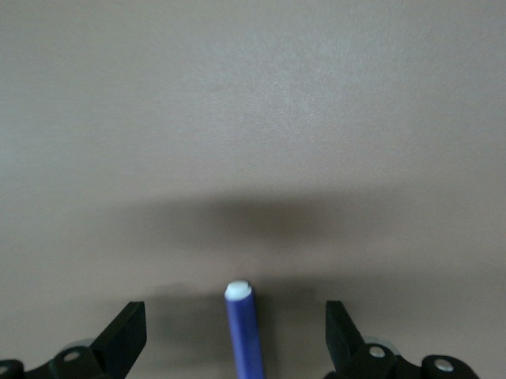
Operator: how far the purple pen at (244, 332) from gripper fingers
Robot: 1.3 centimeters from the fingertips.
